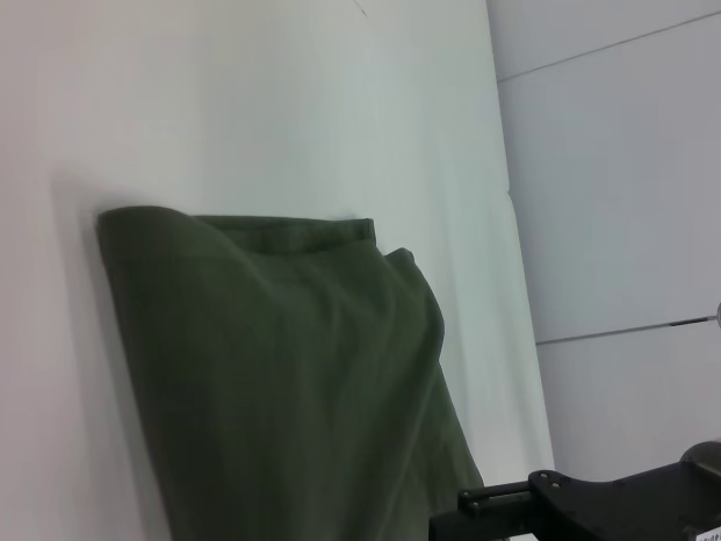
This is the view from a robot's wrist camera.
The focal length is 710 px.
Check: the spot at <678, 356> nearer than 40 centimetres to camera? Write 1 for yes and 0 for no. 0
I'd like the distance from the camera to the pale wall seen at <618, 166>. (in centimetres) 91.4 centimetres
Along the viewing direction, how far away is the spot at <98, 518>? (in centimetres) 22.2 centimetres
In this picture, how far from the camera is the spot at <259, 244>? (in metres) 0.337 metres
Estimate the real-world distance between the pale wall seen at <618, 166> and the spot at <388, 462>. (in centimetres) 68.3 centimetres
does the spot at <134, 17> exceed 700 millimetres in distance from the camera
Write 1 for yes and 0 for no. 0
